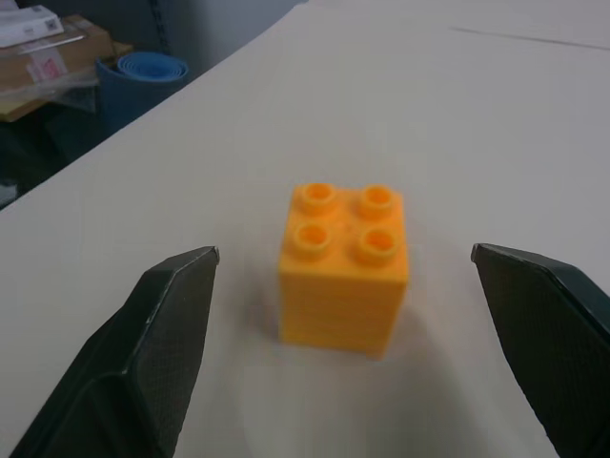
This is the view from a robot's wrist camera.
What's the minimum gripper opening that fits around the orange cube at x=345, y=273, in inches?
1.2
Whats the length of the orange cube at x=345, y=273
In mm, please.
46
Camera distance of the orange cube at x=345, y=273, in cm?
8.8
